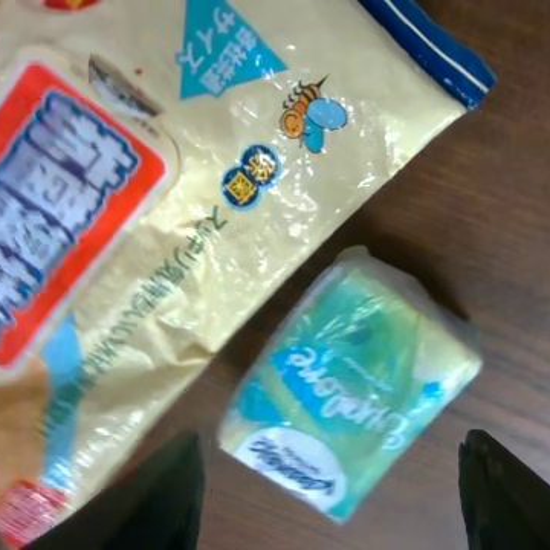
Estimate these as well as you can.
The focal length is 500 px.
Q: Give me the side offset to the snack packet at pixel (161, 138), measured from the fingertips. Use a full sentence.
A: With respect to the gripper tips, the lateral displacement of the snack packet at pixel (161, 138) is 0.048 m to the left.
Q: Which way in the onboard image, up or down, gets the tool pointing at the snack packet at pixel (161, 138)? Use a full sentence.
A: Seen from the hand camera, aiming at the snack packet at pixel (161, 138) calls for a shift up.
Q: How far does the hand have to reach forward to get level with the snack packet at pixel (161, 138)? Use a full sentence.
A: Along the tool axis, the snack packet at pixel (161, 138) sits beyond the tool tip by 0.071 m.
